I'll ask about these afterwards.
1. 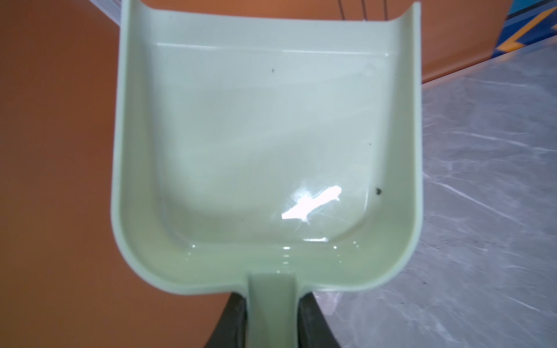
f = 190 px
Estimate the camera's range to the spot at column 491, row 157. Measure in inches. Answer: 15.1 inches
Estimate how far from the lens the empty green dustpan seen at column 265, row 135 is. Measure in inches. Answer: 4.3 inches
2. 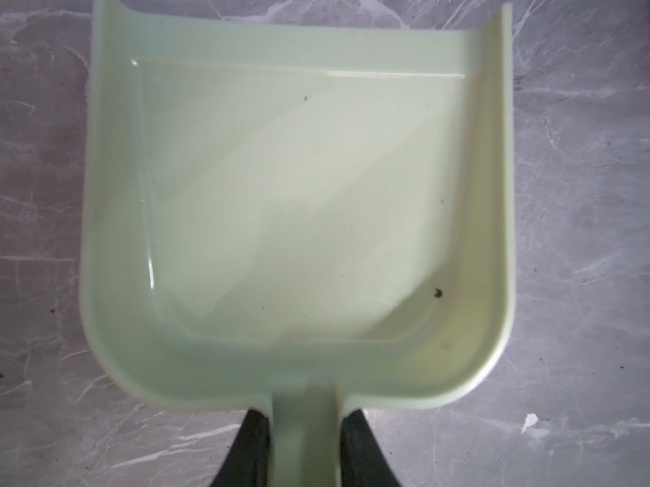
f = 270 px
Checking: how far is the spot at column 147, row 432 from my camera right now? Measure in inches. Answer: 6.1 inches
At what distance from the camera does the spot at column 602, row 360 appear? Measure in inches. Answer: 7.4 inches
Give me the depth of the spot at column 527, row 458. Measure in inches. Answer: 7.2 inches
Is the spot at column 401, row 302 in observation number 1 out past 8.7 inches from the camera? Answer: yes
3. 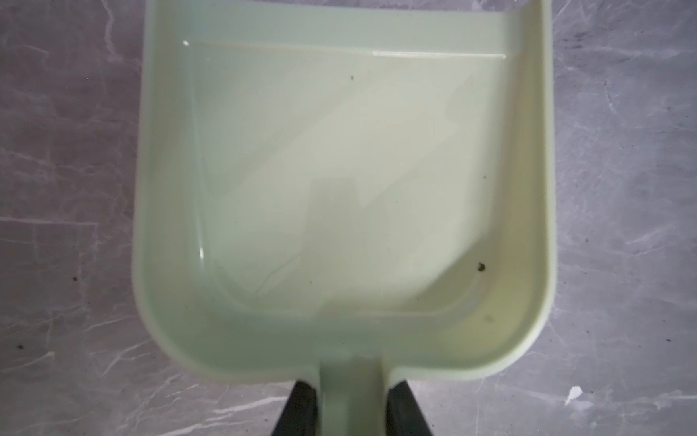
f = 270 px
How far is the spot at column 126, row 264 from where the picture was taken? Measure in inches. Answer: 5.8 inches
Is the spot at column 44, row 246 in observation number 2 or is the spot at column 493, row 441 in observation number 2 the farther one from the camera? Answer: the spot at column 493, row 441 in observation number 2
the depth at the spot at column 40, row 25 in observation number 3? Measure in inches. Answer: 5.5 inches
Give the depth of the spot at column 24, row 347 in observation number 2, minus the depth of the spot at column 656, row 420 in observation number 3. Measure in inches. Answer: -0.9 inches
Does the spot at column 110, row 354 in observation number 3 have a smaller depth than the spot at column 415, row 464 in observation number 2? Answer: yes
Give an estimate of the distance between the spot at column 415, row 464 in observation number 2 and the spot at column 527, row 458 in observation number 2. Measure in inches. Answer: 2.8 inches
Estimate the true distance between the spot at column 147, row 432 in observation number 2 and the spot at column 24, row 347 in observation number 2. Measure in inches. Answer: 3.3 inches
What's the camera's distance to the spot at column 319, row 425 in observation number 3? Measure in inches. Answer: 3.1 inches
